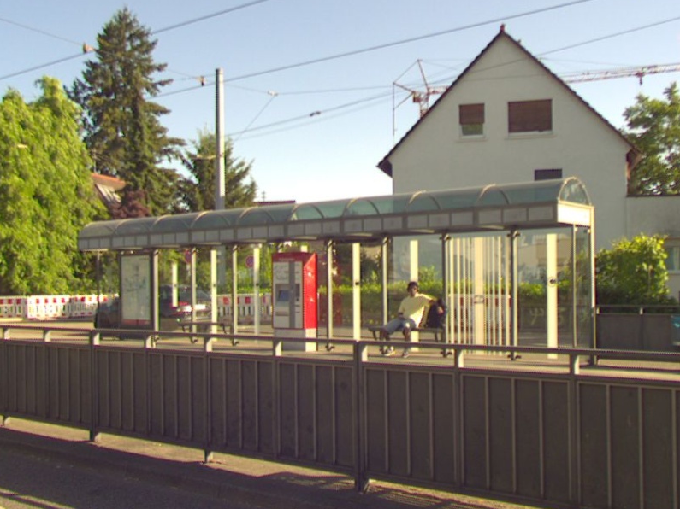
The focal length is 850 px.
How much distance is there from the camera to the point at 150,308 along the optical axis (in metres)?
20.9

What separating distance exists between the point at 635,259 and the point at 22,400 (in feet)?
69.6

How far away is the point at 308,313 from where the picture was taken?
1743 centimetres

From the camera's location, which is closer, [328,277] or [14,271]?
[328,277]

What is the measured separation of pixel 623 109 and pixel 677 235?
24349mm

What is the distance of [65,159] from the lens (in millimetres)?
46669

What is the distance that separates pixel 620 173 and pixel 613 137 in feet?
4.71

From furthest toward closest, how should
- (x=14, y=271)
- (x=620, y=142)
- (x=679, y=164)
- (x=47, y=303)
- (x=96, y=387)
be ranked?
(x=679, y=164) → (x=14, y=271) → (x=47, y=303) → (x=620, y=142) → (x=96, y=387)

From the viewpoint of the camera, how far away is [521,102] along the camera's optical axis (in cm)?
3527

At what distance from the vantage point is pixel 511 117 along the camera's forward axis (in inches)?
1391

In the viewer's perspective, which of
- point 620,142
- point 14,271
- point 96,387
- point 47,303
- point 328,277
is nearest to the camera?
point 96,387

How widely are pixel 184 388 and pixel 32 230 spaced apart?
4019 centimetres

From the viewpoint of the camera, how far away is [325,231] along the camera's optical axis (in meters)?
16.0

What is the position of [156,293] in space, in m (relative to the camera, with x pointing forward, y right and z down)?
(20.92, -4.59, 0.93)

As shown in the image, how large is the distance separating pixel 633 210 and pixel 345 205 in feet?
69.7

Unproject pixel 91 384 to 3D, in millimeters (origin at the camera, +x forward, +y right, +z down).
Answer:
(7156, -2121, 1085)

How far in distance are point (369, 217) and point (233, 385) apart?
31.2 ft

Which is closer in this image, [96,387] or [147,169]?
[96,387]

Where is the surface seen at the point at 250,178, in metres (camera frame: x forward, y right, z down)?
(63.04, -6.74, -5.45)

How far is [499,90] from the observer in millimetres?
35386

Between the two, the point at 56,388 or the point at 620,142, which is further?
the point at 620,142

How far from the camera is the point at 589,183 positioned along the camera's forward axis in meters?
34.5

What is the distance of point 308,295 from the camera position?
57.2 feet
